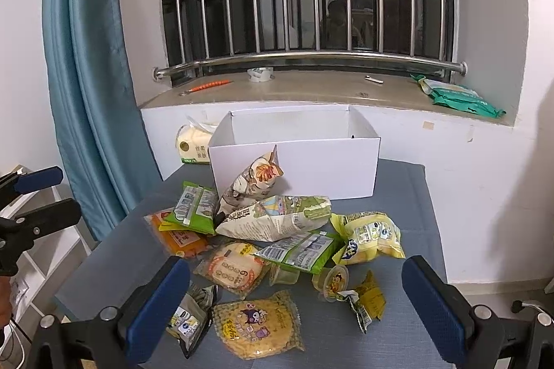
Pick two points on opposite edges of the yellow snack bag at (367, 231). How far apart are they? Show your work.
True size ≈ 6.7 cm
Opposite edges: (366, 211), (369, 260)
Size in the image = √((369 − 366)² + (260 − 211)²) = 49 px
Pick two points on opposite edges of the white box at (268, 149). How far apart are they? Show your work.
True size ≈ 28.6 cm
Opposite edges: (208, 147), (378, 153)
Size in the image = √((378 − 208)² + (153 − 147)²) = 170 px
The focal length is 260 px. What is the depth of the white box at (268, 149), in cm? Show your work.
Distance = focal length × true size / size in the image = 260 × 28.6 / 170 = 43.7 cm
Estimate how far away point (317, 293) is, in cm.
30.7
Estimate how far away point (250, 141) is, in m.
0.60
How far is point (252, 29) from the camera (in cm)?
96.1
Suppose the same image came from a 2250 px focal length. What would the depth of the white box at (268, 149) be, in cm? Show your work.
Distance = focal length × true size / size in the image = 2250 × 28.6 / 170 = 378.5 cm
